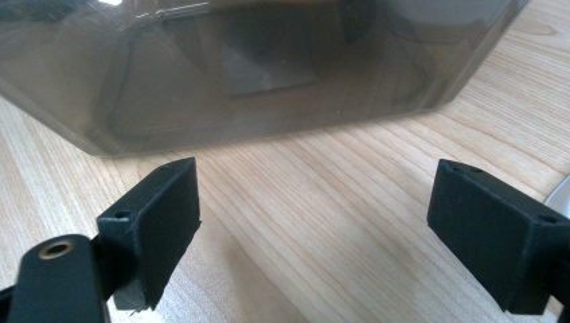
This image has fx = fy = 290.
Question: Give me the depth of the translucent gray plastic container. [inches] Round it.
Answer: 4 inches.

